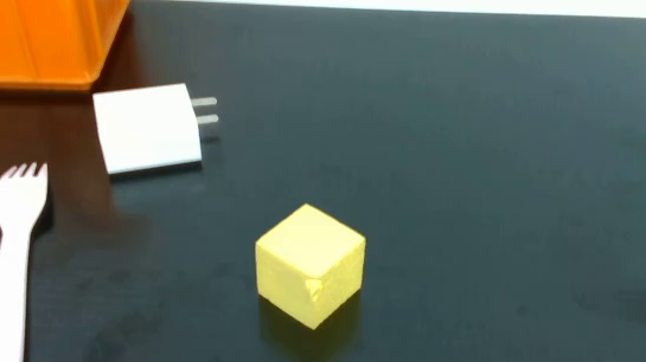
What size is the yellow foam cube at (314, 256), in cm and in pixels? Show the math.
True size ≈ 5.0 cm
Edge pixels: (279, 308), (338, 222)
Size in the image = √((338 - 279)² + (308 - 222)²) = 104 px
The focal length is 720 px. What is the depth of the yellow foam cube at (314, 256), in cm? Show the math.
Distance = focal length × true size / size in the image = 720 × 5.0 / 104 = 34.6 cm
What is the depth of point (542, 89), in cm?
51.9
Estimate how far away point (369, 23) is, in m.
0.57
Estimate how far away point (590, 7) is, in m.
0.62
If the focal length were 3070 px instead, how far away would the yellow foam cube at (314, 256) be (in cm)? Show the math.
Distance = focal length × true size / size in the image = 3070 × 5.0 / 104 = 147.6 cm
